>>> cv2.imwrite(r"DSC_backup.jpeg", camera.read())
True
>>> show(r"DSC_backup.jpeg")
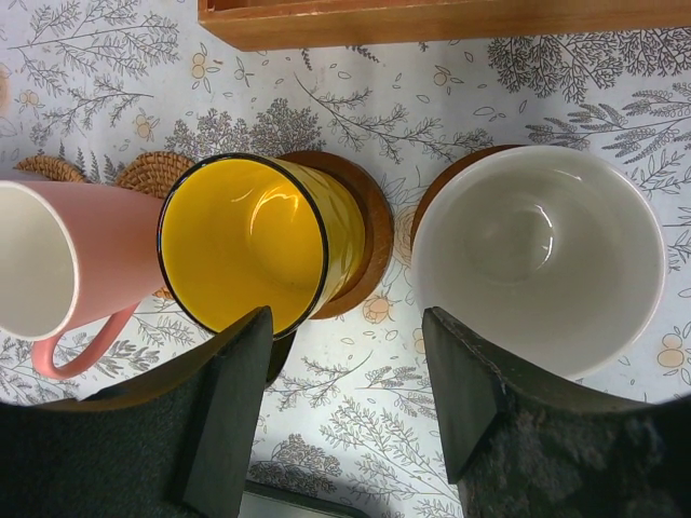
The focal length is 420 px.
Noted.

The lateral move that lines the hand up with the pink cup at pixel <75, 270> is 0.129 meters left.
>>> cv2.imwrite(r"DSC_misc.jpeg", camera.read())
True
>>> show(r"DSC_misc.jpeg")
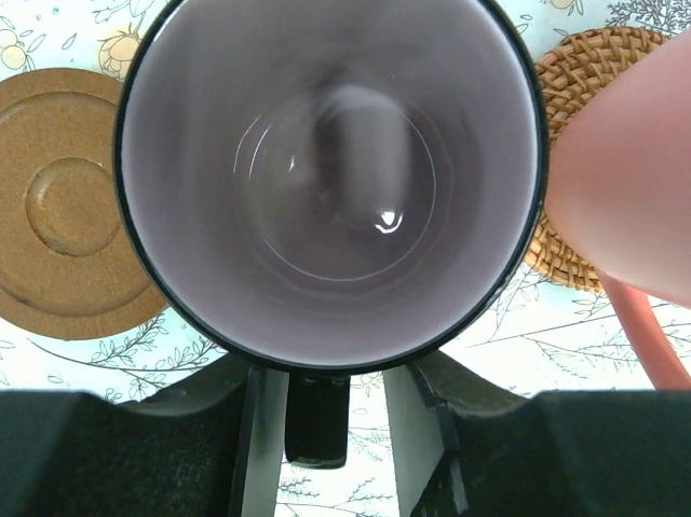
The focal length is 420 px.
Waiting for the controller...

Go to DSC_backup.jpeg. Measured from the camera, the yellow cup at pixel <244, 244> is 0.273 meters away.
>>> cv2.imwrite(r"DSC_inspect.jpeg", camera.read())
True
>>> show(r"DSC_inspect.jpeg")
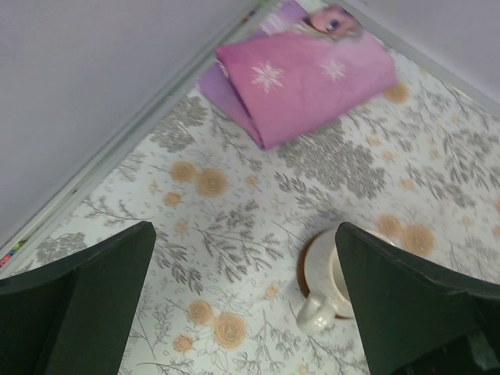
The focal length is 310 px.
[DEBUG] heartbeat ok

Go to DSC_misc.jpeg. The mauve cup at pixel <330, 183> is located 0.047 meters from the end effector's fingertips.
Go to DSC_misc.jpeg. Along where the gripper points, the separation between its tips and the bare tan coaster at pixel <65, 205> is 0.049 meters.
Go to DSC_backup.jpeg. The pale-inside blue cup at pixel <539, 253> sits 0.136 meters from the gripper's fingertips.
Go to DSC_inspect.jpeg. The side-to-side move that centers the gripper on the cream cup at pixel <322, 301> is 0.072 meters right.
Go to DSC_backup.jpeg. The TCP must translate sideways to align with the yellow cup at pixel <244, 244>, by 0.067 meters left.
